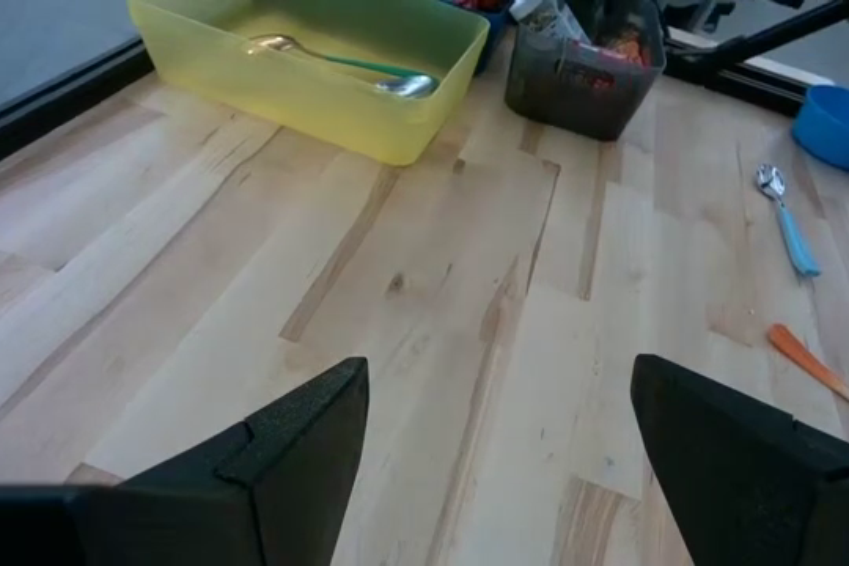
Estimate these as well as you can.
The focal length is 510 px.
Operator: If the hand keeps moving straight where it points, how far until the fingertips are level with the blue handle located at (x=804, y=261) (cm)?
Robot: Approx. 30.9cm
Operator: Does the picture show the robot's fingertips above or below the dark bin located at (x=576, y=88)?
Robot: Below
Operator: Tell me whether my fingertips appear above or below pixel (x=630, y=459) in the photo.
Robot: Above
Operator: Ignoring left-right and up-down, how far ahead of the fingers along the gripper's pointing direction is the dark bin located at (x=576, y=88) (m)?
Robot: Approx. 0.409m
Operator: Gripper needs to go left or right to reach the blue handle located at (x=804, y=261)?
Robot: Right
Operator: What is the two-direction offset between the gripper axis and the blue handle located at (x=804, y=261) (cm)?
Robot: 27.9cm right, 6.8cm down
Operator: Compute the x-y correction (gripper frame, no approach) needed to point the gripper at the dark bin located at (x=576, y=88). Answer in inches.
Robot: 3.9in right, 2.7in up
